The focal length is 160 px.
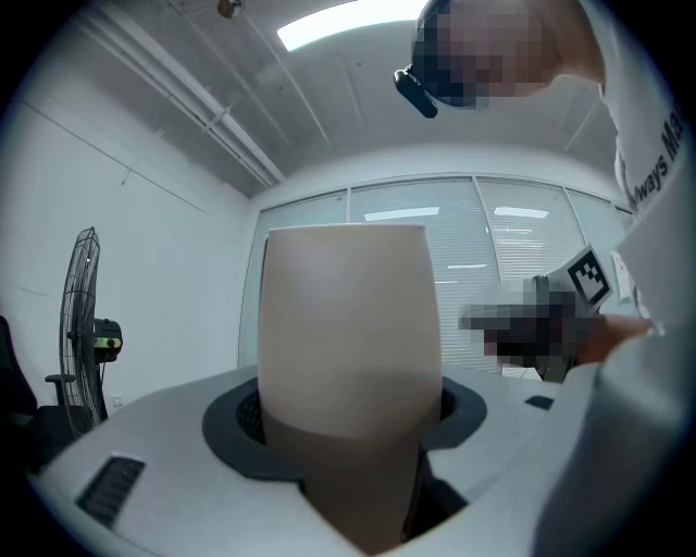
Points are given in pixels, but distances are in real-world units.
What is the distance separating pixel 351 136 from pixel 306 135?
34.54 inches

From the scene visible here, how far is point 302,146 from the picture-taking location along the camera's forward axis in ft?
6.64

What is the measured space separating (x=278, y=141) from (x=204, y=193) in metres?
1.48

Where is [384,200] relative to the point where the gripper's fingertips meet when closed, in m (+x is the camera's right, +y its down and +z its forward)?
(0.314, -0.740, 1.279)

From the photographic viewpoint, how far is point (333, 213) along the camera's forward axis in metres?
1.52

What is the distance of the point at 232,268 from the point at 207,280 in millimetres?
355

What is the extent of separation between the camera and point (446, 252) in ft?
3.71

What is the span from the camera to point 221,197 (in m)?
1.59

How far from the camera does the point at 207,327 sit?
1.35m

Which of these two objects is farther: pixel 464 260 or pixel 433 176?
pixel 433 176

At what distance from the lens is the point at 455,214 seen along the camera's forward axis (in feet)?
3.85

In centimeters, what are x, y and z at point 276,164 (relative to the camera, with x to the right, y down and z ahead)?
(-108.4, -168.9, 208.1)

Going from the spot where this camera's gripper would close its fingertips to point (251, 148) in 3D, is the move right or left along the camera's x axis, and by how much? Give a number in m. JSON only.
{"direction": "left", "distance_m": 1.056}

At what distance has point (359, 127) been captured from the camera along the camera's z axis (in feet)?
5.86

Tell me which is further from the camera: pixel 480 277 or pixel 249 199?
pixel 249 199

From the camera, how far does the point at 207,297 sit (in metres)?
1.40

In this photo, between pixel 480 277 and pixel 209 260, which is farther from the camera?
pixel 209 260

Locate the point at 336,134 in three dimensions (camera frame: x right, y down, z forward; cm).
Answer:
(-17.1, -200.3, 188.0)

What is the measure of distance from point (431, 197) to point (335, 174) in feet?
3.42

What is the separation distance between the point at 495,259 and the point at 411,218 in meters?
0.74

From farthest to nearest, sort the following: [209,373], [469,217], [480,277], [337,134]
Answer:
[337,134]
[209,373]
[469,217]
[480,277]

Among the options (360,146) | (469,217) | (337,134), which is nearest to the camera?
(469,217)

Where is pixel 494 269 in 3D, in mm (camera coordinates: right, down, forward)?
(1091, -55, 995)

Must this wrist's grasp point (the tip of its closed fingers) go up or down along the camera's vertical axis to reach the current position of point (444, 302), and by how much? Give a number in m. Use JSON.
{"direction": "down", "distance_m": 0.134}

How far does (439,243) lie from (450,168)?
2.783 feet

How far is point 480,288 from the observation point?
1002 mm

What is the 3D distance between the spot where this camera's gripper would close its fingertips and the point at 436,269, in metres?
1.21
